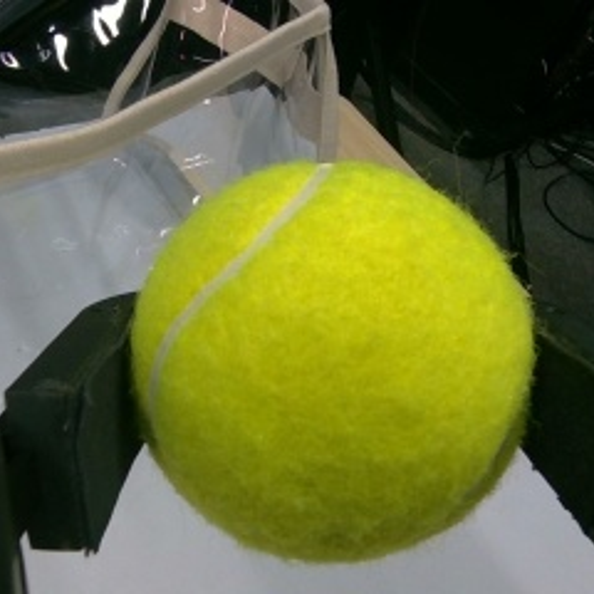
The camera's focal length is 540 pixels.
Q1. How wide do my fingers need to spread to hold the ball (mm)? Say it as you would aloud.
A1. fifty-nine millimetres

